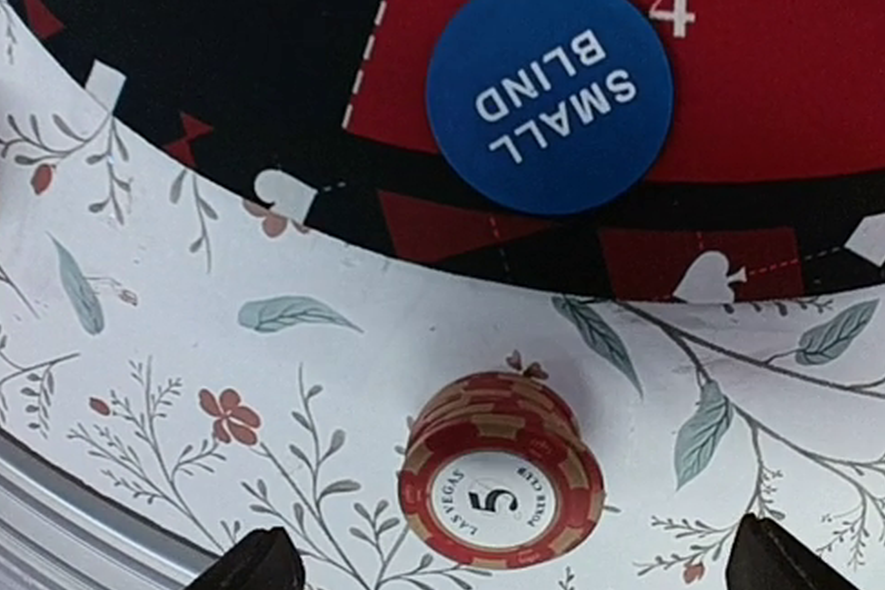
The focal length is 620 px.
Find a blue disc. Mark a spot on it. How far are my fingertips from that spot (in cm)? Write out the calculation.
Where the fingertips would meet: at (511, 563), depth ≈ 9.3 cm
Blue disc: at (549, 77), depth ≈ 11.7 cm
Forward = object depth - fingertip depth = 11.7 - 9.3 = 2.4 cm
Right of the fingertips ≈ 0.8 cm
Down from the fingertips ≈ -8.5 cm
Distance = √(forward² + right² + down²) = √(2.4² + 0.8² + (-8.5)²) = 8.9 cm
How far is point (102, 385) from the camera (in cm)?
15.4
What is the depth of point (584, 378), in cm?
13.9
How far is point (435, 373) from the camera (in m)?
0.142
